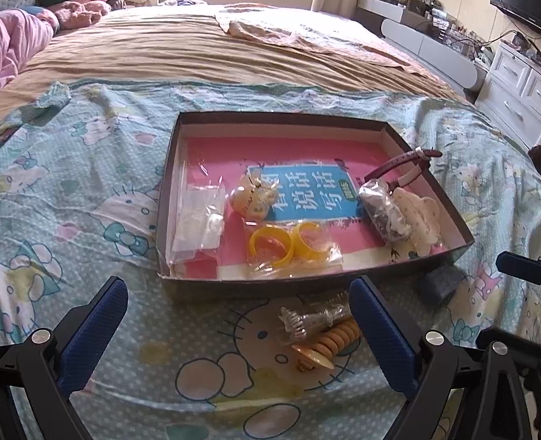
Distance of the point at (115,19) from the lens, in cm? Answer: around 93.5 cm
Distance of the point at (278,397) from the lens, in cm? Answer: around 15.9 cm
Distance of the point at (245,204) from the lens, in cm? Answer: around 24.2 cm
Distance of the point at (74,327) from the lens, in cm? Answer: around 6.5 cm
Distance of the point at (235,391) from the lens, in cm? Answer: around 15.8 cm
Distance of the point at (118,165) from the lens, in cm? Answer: around 27.4 cm
